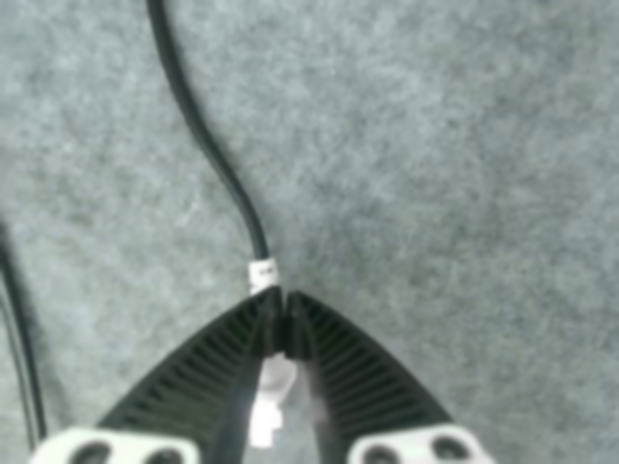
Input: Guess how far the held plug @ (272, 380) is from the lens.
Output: The distance between the lens and the held plug @ (272, 380) is 0.124 m.
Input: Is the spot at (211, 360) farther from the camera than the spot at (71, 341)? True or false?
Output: False.
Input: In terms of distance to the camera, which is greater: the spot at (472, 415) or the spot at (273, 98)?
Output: Of the spot at (472, 415) and the spot at (273, 98), the one with the larger depth is the spot at (472, 415).
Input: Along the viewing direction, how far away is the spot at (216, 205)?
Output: The range from the camera to the spot at (216, 205) is 0.137 m.
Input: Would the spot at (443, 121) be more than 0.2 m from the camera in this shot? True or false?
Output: False.
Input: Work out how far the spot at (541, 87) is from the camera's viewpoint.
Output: From the lens, the spot at (541, 87) is about 0.142 m away.
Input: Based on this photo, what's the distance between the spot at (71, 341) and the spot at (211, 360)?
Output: Going straight from the spot at (71, 341) to the spot at (211, 360) covers 0.066 m.
